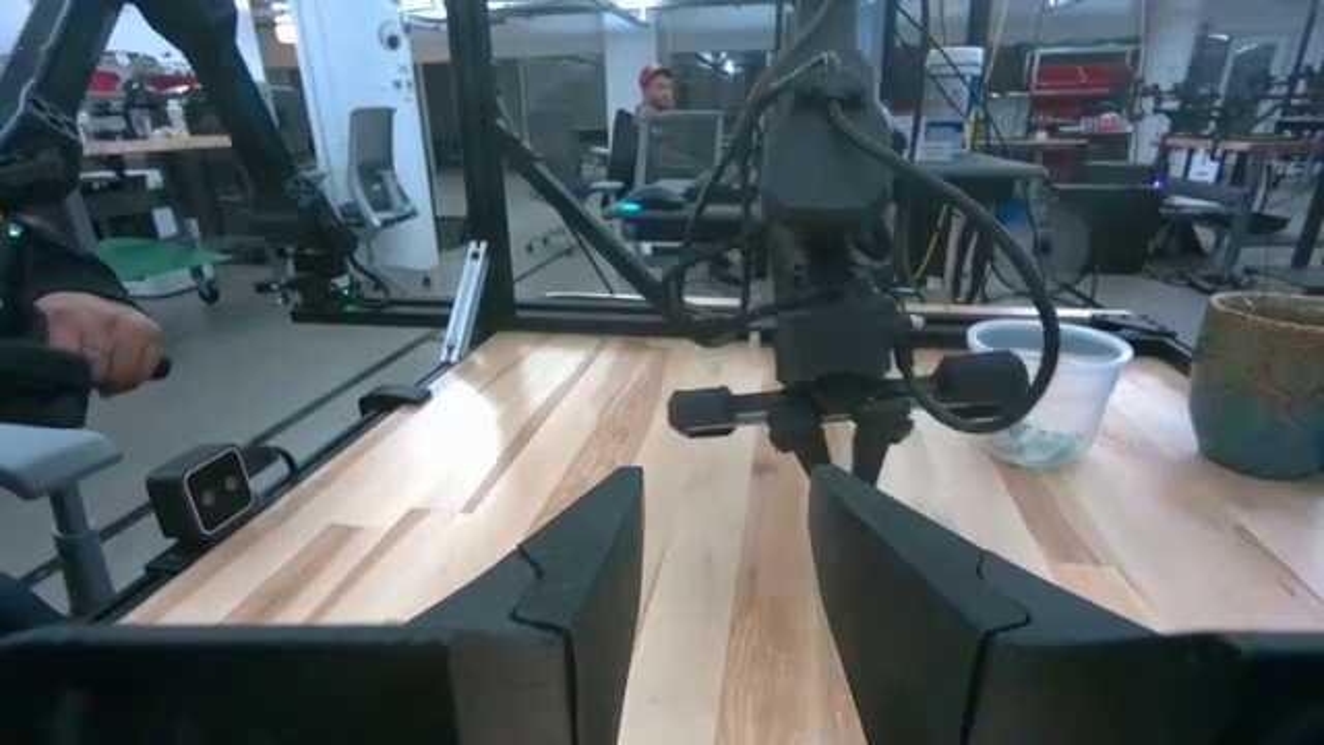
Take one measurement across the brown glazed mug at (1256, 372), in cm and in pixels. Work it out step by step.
Physical size ~ 13.8 cm
Edges: (1256, 292), (1256, 477)
Apparent size = 477 - 292 = 185 px
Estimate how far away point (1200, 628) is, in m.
0.338
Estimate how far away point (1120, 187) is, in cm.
334.4
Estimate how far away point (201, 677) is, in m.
0.036
